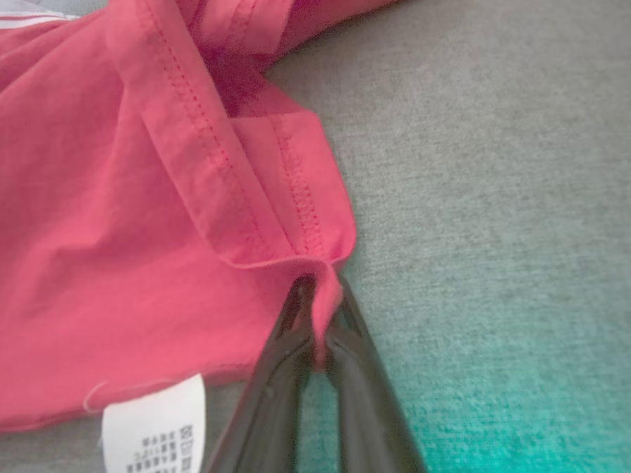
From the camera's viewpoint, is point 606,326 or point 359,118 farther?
point 359,118

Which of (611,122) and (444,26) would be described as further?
(444,26)

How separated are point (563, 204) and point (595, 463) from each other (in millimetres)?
63

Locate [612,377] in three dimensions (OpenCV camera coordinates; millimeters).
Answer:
(65, 31, 72)

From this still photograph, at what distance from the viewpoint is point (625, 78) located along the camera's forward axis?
4.50 inches

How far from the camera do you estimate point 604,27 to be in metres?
0.131

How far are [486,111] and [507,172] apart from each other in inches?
1.05

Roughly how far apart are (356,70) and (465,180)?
0.070m

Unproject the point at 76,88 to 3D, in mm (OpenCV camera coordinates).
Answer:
(-95, -59, 140)

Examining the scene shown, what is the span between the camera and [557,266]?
0.086 meters

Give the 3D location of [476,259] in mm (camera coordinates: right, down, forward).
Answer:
(43, 6, 92)

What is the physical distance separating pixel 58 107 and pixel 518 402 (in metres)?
0.183

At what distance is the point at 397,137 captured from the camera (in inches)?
4.69

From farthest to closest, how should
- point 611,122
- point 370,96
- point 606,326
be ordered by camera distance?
point 370,96, point 611,122, point 606,326

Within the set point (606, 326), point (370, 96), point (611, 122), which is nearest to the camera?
point (606, 326)

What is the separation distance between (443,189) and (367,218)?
0.024m

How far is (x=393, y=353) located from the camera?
85 millimetres

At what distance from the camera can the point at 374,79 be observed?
5.44 inches

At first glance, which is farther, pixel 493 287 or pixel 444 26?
pixel 444 26

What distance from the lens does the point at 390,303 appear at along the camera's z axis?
0.302 ft

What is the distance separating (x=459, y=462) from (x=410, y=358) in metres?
0.024

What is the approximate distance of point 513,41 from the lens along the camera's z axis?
135mm

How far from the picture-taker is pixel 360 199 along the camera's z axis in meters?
0.110
